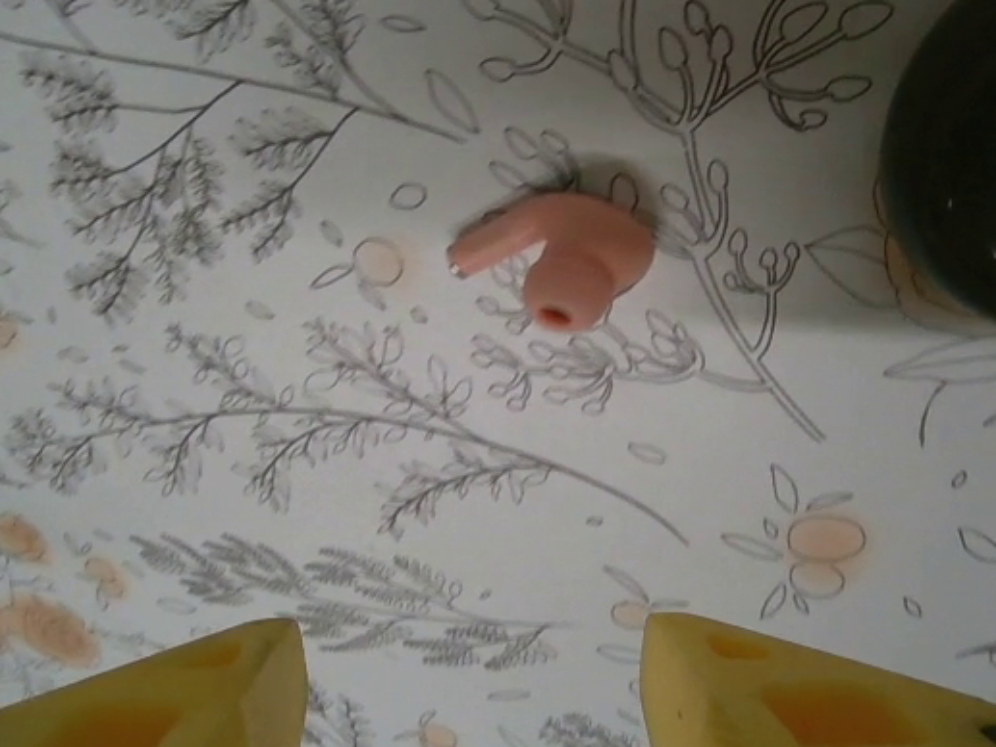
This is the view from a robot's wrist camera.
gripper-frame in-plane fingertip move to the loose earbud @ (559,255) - 0.5 inches right, 1.6 inches up
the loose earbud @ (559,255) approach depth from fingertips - 1.3 inches
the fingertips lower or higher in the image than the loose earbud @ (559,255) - lower
